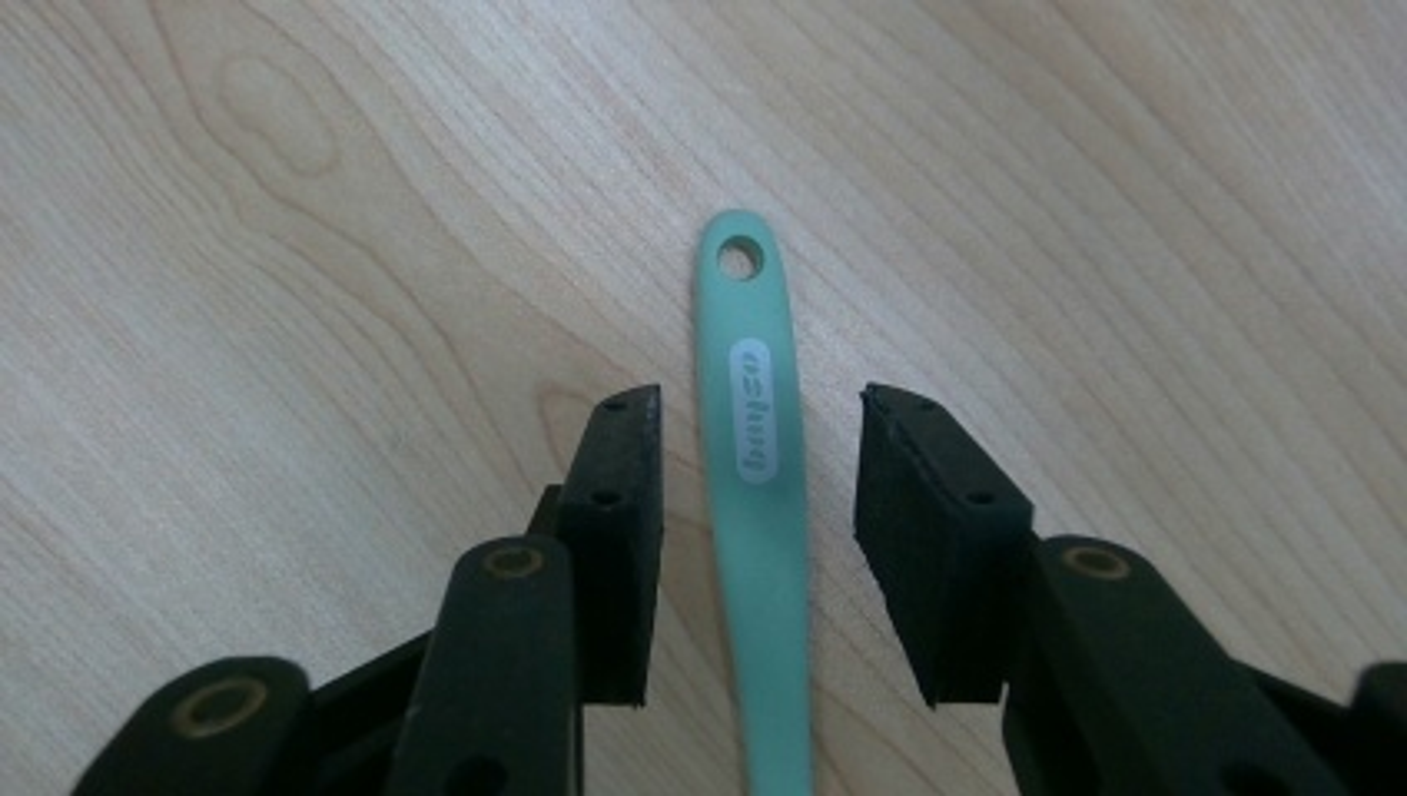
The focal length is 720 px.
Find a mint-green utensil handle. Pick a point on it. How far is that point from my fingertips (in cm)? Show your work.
Where the fingertips would meet: pixel (759, 439), depth ≈ 11.2 cm
Mint-green utensil handle: pixel (741, 333), depth ≈ 12.5 cm
Ahead = object depth - fingertip depth = 12.5 - 11.2 = 1.3 cm
Right of the fingertips ≈ -0.2 cm
Down from the fingertips ≈ -1.8 cm
Distance = sqrt(ahead^2 + right^2 + down^2) = sqrt(1.3^2 + (-0.2)^2 + (-1.8)^2) = 2.2 cm
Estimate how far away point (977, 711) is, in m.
0.14
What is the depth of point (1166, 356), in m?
0.14
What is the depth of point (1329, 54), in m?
0.14
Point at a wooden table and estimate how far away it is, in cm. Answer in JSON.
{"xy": [333, 250], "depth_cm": 12.7}
